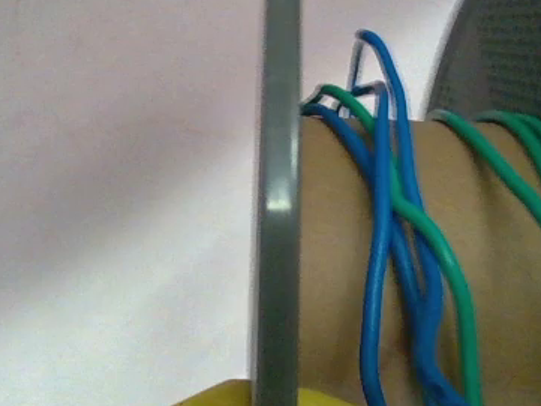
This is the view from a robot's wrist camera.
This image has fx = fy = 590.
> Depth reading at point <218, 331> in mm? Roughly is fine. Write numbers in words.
Three hundred fifty-five millimetres.
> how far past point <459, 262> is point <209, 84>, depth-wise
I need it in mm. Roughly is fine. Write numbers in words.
Two hundred twenty-seven millimetres.
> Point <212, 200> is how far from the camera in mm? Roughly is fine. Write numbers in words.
Three hundred fifty millimetres.
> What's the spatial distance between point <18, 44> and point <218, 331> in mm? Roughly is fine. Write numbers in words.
One hundred ninety-eight millimetres.
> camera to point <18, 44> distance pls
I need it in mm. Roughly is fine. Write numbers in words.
Three hundred thirteen millimetres.
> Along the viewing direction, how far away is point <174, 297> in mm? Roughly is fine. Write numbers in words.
Three hundred forty-five millimetres.
